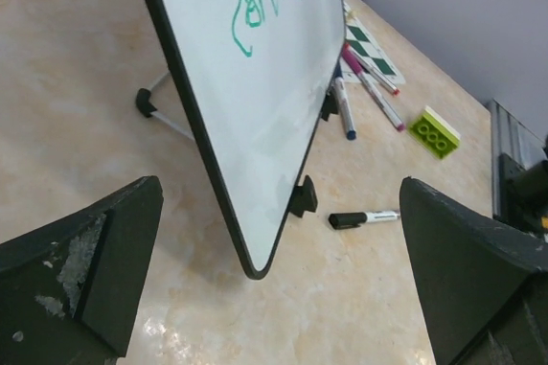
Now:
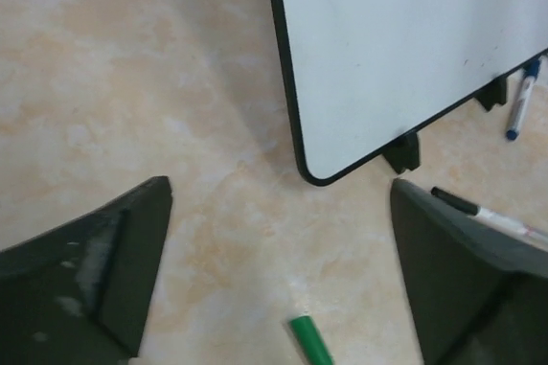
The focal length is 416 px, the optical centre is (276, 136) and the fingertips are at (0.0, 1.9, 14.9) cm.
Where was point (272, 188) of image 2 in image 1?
[215, 298]
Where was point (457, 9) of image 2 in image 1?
[299, 49]
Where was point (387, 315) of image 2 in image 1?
[357, 355]
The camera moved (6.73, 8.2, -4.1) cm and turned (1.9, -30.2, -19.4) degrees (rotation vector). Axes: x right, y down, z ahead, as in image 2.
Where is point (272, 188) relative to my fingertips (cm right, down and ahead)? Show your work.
In image 1: (215, 298)
Lens distortion: small
Without the rotation = (215, 298) rotated by (-1.9, 30.2, 19.4) degrees = (381, 327)
Parallax in y = 327 - 188 = 139 px
Pixels from centre = 327 - 136 = 191 px
Depth = (focal length * move down - pixels from centre * move ahead) / parallax = (416 * 8.2 - 191 * (-4.1)) / 139 = (3411.2 - (-783.1)) / 139 = 4194.3 / 139 = 30.2 cm
Right of the camera = (x - centre x) * depth / focal length = (272 - 276) * 30.2 / 416 = -0.3 cm
Down from the camera = (y - centre y) * depth / focal length = (188 - 136) * 30.2 / 416 = 3.8 cm
Offset = (right, down, depth) - fingertips = (-0.3, 3.8, 30.2) - (0.0, 1.9, 14.9) = (-0.3, 1.9, 15.3) cm
Between the fingers? no
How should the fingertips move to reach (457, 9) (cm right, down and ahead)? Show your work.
In image 1: (299, 49)
Lens distortion: small
Without the rotation = (299, 49) rotated by (-1.9, 30.2, 19.4) degrees = (578, 104)
Parallax in x = 578 - 457 = 121 px
Pixels from centre = 578 - 276 = 302 px
Depth = (focal length * move right - pixels from centre * move ahead) / parallax = (416 * 6.73 - 302 * (-4.1)) / 121 = (2799.68 - (-1238.2)) / 121 = 4037.88 / 121 = 33.4 cm
Right of the camera = (x - centre x) * depth / focal length = (457 - 276) * 33.4 / 416 = 14.5 cm
Down from the camera = (y - centre y) * depth / focal length = (9 - 136) * 33.4 / 416 = -10.2 cm
Offset = (right, down, depth) - fingertips = (14.5, -10.2, 33.4) - (0.0, 1.9, 14.9) = (14.5, -12.1, 18.5) cm
Between the fingers? no
